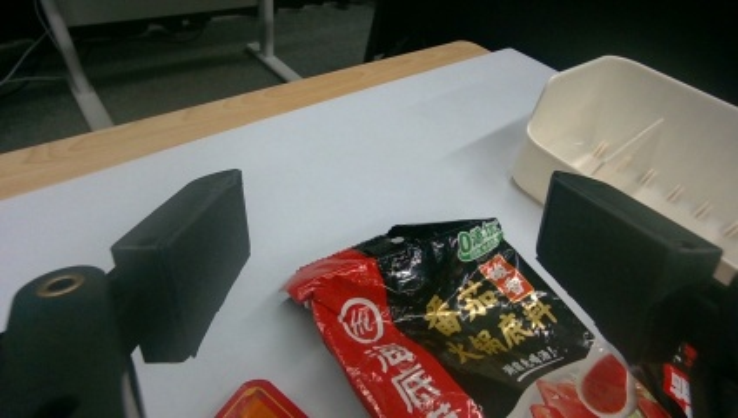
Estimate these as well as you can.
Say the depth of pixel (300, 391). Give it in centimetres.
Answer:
18.8 centimetres
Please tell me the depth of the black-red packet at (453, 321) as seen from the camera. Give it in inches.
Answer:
8.5 inches
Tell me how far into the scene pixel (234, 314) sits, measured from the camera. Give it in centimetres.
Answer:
21.0 centimetres
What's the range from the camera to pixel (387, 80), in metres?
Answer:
0.466 metres
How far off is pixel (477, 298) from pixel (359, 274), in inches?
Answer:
3.0 inches
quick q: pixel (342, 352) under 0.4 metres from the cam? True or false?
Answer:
true
